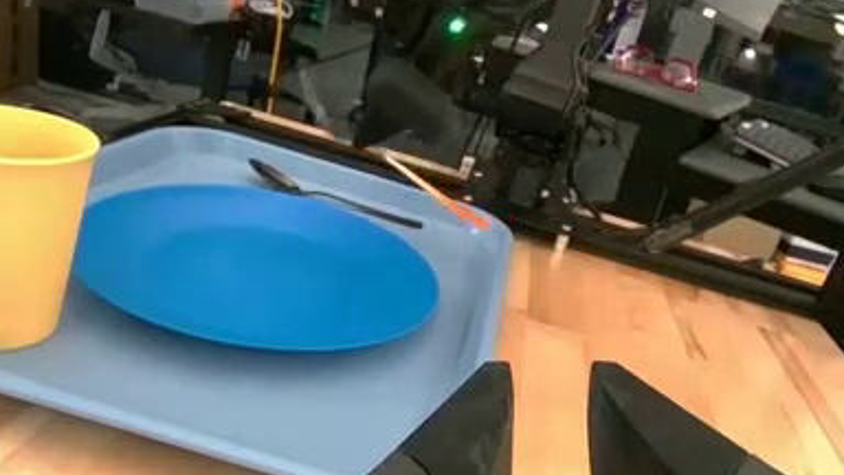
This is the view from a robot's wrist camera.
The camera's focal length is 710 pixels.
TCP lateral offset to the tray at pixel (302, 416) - left 10.9 centimetres
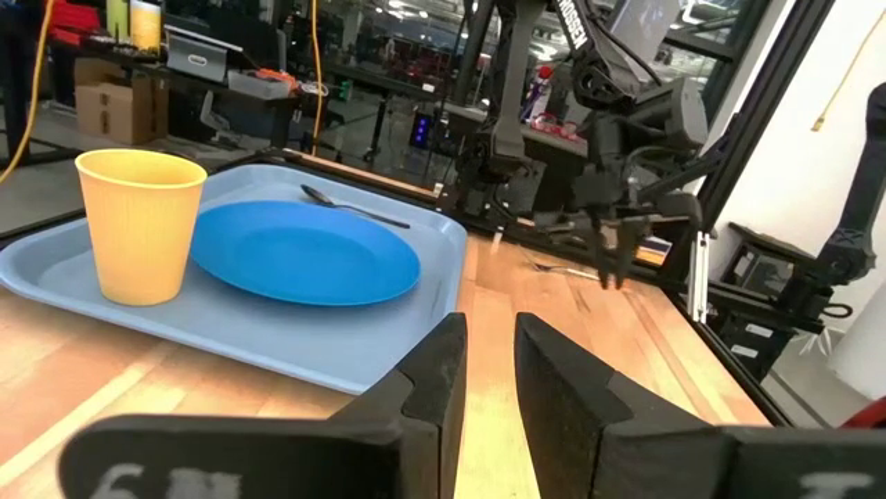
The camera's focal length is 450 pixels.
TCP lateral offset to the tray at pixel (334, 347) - left 10.9 centimetres
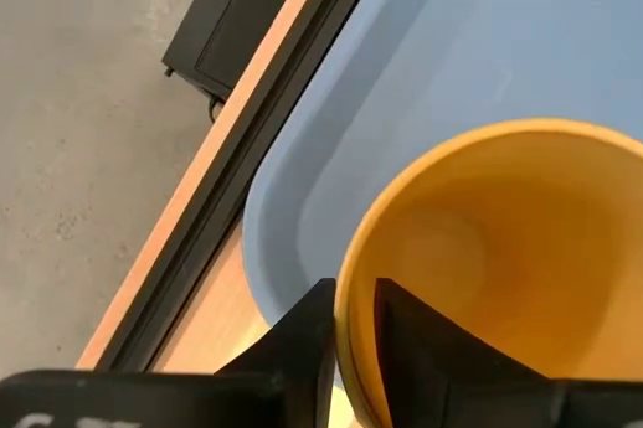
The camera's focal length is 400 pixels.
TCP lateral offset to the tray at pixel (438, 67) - right 4.6 centimetres
